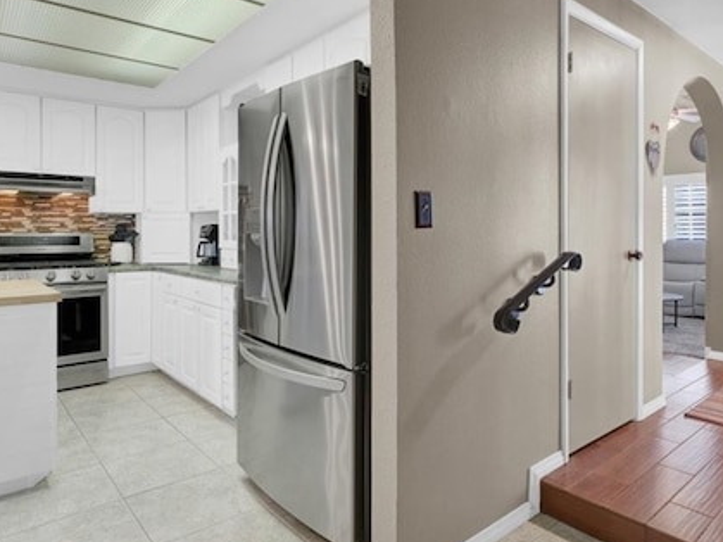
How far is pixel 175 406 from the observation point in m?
3.82

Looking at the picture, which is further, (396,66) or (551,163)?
(551,163)

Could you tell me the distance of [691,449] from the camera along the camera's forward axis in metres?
2.56

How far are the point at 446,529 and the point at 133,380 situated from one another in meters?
3.41

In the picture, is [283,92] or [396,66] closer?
[396,66]

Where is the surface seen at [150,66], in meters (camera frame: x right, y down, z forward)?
(-1.47, -1.43, 3.68)

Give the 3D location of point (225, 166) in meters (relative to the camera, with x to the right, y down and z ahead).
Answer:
(-1.10, -0.85, 4.25)

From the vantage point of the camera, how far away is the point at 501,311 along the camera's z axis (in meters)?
1.96

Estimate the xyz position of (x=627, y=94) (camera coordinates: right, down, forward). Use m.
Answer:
(1.46, -0.97, 2.79)

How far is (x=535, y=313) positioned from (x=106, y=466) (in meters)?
2.36

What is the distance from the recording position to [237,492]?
2.54 meters

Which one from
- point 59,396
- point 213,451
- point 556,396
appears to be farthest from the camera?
point 59,396

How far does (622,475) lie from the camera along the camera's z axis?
231 centimetres

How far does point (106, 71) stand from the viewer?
3.79 metres

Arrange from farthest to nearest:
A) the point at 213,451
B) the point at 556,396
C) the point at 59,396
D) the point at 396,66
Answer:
the point at 59,396 → the point at 213,451 → the point at 556,396 → the point at 396,66

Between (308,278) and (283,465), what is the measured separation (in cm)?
82

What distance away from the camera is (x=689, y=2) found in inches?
112

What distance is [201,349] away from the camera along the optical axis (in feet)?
12.3

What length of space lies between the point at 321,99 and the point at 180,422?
2481 mm

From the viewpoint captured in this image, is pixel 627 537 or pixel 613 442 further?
pixel 613 442

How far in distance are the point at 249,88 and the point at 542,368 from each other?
2.88 meters

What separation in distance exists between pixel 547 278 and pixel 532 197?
0.38m

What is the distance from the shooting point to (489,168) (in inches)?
79.3
